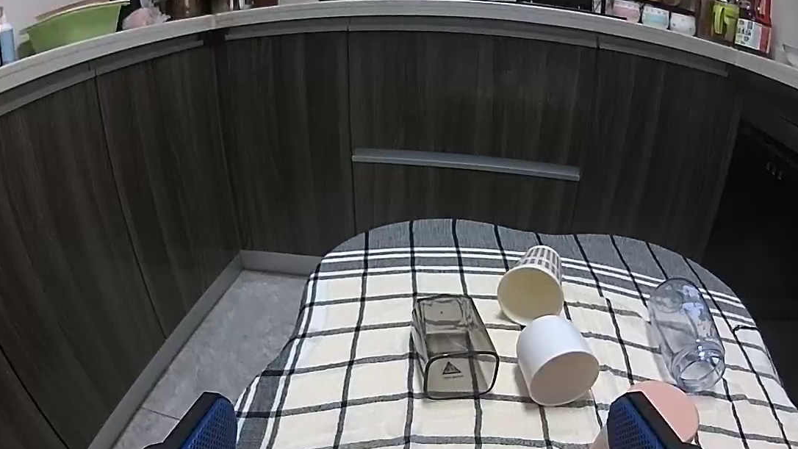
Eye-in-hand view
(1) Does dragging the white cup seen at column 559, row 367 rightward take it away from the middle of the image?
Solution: yes
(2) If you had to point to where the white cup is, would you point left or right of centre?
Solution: right
